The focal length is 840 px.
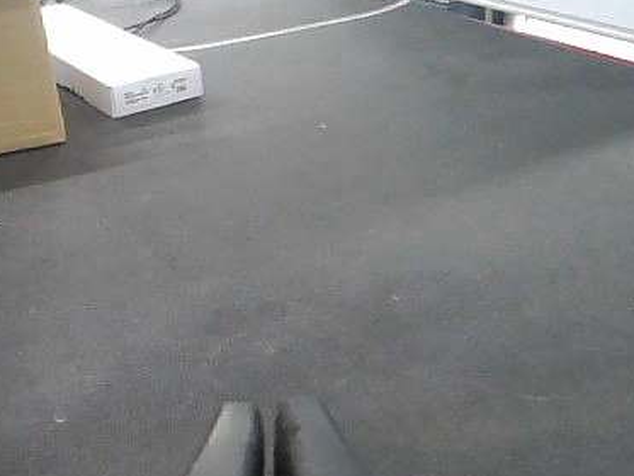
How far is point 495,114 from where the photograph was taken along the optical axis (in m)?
1.06

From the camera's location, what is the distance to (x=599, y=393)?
56.5 centimetres

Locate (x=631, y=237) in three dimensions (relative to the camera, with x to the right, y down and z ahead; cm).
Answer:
(27.3, -0.1, 75.4)

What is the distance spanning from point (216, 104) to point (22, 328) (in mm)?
556

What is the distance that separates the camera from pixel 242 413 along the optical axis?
0.362ft

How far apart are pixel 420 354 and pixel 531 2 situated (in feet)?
3.12

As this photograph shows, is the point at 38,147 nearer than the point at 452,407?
No

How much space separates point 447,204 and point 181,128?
0.40 metres

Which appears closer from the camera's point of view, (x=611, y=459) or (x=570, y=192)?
(x=611, y=459)

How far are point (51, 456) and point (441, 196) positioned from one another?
18.59 inches

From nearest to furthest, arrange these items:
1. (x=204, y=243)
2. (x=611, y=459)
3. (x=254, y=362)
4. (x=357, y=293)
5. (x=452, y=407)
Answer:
1. (x=611, y=459)
2. (x=452, y=407)
3. (x=254, y=362)
4. (x=357, y=293)
5. (x=204, y=243)

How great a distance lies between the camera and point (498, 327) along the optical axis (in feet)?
2.09

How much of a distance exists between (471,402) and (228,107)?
67.6cm

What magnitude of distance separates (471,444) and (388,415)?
57 mm

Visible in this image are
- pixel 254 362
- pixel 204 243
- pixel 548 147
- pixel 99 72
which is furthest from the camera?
pixel 99 72

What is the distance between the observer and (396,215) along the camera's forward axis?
2.689 ft

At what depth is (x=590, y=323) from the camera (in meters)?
0.64

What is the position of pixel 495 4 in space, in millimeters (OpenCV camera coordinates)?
(304, -400, 1469)

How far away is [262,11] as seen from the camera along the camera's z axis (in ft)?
5.48

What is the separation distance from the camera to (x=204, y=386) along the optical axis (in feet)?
1.92

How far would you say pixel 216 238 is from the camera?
31.18 inches

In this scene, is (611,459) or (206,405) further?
(206,405)

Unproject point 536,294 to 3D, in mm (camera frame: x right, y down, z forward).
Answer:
(173, 45, 678)
